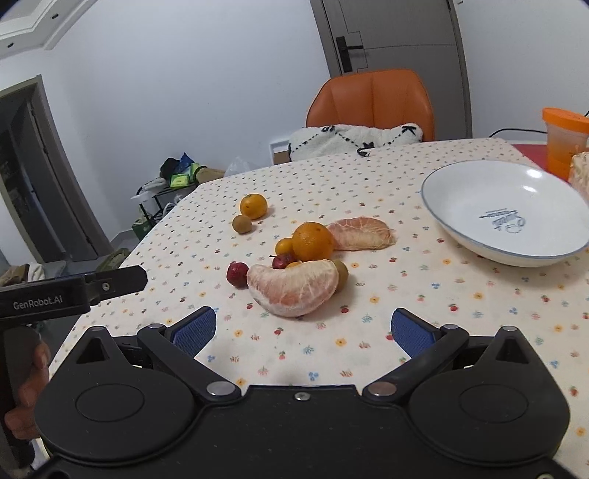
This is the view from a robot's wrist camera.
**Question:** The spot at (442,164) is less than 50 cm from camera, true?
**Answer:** Yes.

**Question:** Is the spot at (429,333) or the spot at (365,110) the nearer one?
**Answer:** The spot at (429,333).

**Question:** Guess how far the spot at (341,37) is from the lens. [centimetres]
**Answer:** 122.6 cm.

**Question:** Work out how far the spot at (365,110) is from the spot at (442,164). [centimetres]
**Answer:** 58.8 cm.

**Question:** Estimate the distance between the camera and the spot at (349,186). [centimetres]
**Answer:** 38.9 cm.

